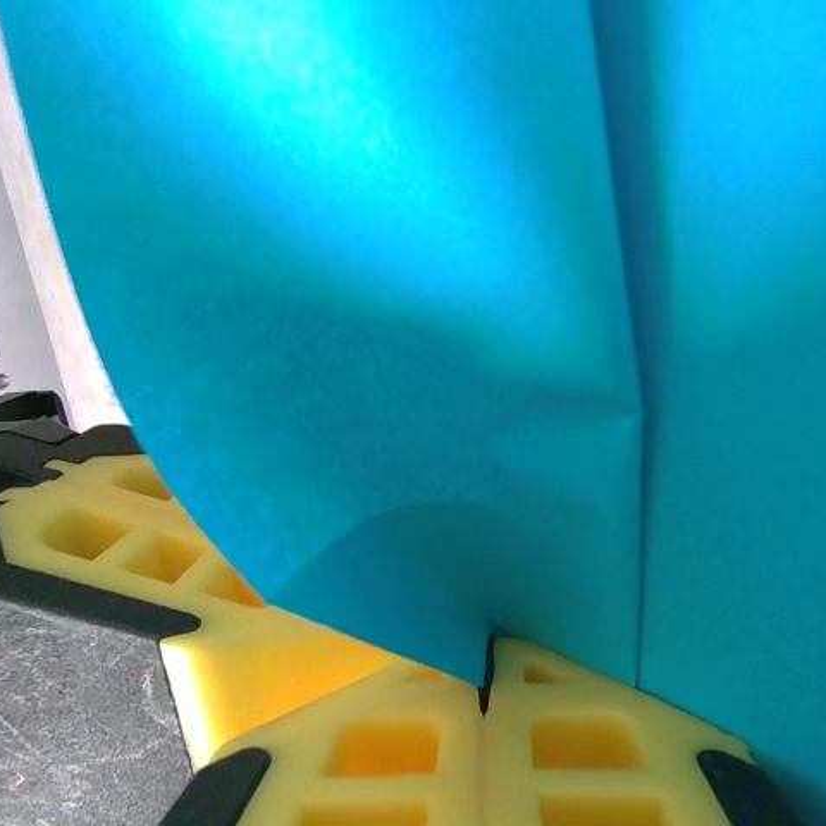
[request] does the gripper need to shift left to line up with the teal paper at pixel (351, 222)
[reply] Yes
